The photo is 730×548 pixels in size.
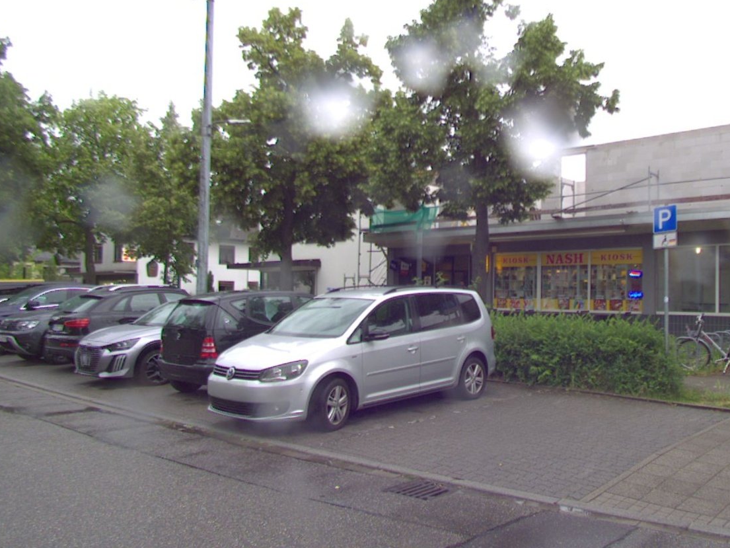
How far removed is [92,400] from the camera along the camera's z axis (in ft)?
35.0

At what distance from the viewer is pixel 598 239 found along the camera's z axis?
21.3m

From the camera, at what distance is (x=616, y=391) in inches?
380

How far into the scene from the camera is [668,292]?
2050 cm

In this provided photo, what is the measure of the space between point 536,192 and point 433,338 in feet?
26.2

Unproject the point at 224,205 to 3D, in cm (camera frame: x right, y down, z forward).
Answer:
(-433, -210, 2165)

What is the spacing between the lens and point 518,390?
10518mm

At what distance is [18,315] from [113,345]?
5590 mm

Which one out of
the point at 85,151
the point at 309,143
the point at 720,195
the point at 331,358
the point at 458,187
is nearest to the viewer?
the point at 331,358

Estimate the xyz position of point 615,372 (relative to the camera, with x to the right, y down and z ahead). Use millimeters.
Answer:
(3829, 1461, 9662)

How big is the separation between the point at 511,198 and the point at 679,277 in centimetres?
952

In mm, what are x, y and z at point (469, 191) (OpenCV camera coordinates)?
(2691, -2048, 16642)

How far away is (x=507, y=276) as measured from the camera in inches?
970

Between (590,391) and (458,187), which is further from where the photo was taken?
(458,187)

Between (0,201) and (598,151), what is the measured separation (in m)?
23.8

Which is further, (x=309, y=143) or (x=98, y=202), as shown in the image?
(x=98, y=202)

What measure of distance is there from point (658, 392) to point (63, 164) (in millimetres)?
33210

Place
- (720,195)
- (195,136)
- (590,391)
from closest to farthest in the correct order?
(590,391) → (720,195) → (195,136)

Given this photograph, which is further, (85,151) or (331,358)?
(85,151)

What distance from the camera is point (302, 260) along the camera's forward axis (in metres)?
39.1

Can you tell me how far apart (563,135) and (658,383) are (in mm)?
7222

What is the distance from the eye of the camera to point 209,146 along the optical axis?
1946cm

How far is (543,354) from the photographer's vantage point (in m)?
10.6
